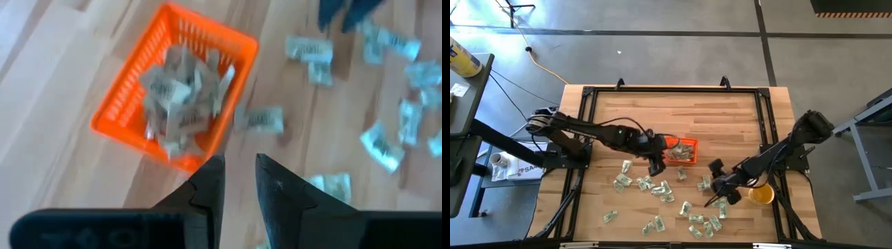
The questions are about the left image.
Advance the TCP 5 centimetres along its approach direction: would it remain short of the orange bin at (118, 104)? yes
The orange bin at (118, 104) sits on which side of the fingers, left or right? left
